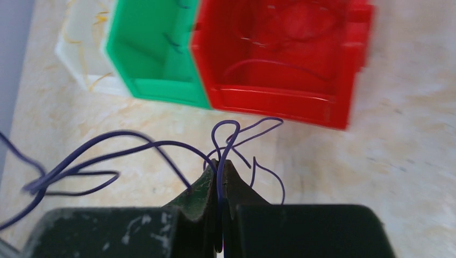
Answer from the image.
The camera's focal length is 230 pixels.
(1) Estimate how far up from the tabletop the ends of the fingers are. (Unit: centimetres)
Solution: 8.4 centimetres
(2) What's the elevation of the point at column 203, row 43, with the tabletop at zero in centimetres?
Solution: 7.5 centimetres
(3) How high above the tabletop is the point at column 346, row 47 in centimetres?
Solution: 7.7 centimetres
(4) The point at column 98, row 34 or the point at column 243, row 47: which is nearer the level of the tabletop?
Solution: the point at column 243, row 47
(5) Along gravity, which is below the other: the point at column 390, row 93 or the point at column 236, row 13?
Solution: the point at column 390, row 93
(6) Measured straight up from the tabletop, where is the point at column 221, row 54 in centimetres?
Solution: 5.0 centimetres
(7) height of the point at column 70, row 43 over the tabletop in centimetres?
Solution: 6.9 centimetres
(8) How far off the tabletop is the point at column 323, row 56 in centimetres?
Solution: 0.0 centimetres
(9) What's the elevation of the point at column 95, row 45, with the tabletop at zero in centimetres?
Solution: 4.2 centimetres
